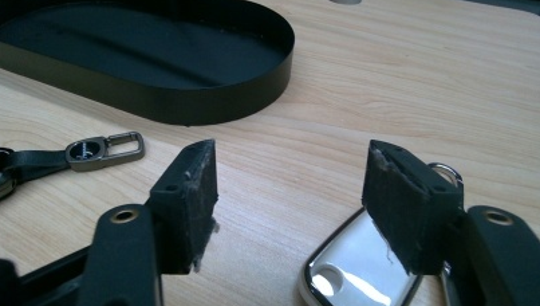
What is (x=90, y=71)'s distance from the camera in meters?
0.189

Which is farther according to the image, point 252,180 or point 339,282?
point 252,180

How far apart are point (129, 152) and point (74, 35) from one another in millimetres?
181

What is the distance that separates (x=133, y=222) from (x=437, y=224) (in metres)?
0.071

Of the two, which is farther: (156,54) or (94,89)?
(156,54)

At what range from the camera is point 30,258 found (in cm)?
13.2

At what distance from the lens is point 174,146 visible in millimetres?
185

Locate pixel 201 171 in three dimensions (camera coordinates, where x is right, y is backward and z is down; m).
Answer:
(-0.019, -0.082, 0.005)

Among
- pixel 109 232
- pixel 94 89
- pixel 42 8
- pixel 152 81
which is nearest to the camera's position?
pixel 109 232

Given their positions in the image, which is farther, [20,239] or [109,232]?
[20,239]

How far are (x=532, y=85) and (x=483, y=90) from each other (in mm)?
53

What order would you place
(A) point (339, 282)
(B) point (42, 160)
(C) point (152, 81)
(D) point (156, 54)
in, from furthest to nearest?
1. (D) point (156, 54)
2. (C) point (152, 81)
3. (B) point (42, 160)
4. (A) point (339, 282)

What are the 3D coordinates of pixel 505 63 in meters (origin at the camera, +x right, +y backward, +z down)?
(0.232, -0.286, -0.088)

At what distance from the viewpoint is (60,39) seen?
0.877 feet

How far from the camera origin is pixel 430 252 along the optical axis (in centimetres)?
7.3

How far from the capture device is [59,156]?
0.541 ft

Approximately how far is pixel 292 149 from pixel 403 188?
0.114 meters

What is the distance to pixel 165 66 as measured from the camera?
24.4cm

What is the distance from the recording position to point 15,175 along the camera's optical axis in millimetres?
154

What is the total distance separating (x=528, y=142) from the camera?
0.675 feet

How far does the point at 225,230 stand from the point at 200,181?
0.243 feet

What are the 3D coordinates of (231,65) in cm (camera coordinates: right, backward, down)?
(-3.3, -25.0, -7.6)

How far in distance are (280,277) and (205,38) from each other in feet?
0.766
